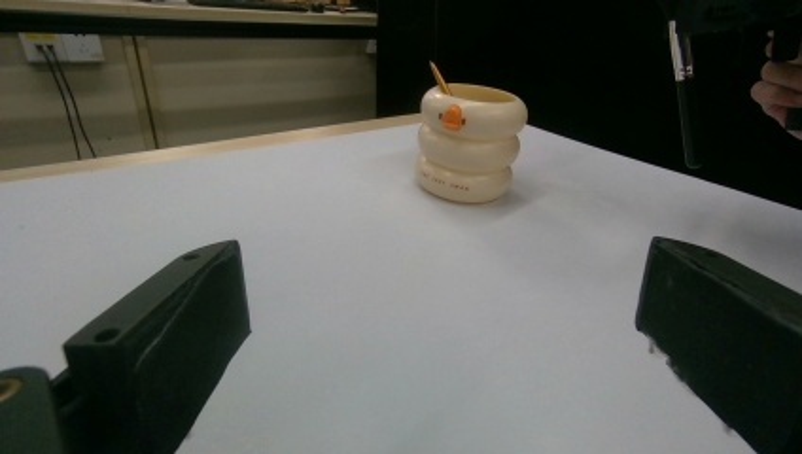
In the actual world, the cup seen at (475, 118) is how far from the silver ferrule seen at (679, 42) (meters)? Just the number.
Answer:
0.158
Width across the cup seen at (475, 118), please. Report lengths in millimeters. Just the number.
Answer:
96
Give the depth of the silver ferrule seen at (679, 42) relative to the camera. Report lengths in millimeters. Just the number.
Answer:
302
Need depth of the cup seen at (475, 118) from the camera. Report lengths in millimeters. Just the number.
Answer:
358
